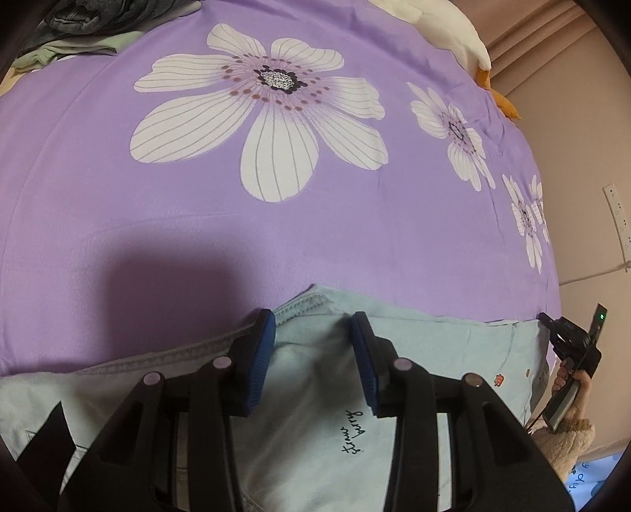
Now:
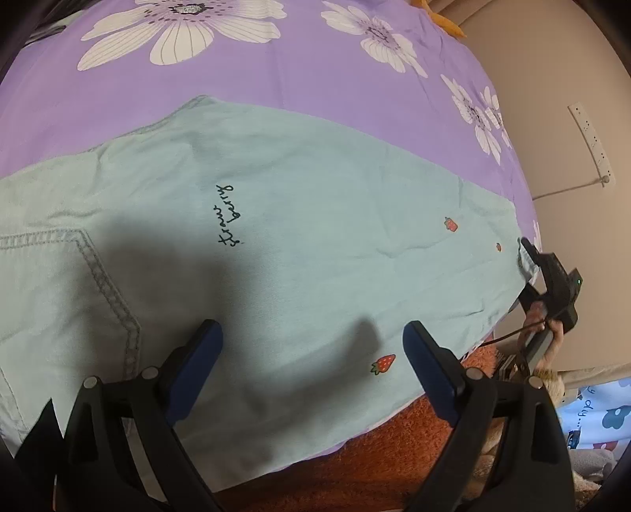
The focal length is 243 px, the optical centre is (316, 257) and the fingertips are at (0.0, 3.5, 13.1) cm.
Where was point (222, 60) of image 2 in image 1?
[330, 192]
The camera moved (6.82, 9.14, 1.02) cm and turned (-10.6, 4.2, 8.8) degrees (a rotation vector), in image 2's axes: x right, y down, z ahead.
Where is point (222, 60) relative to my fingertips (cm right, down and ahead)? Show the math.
In image 1: (330, 192)
Lens distortion: too large to triangulate
Estimated depth ≈ 13.0 cm
Right of the camera ≈ -7.3 cm
Down from the camera ≈ -15.3 cm
From the fingertips = (right, down, depth) - fingertips = (-7.3, -15.3, 13.0) - (0.0, 3.5, 13.1) = (-7.3, -18.8, -0.1) cm
Is that point where the fingertips would close? no
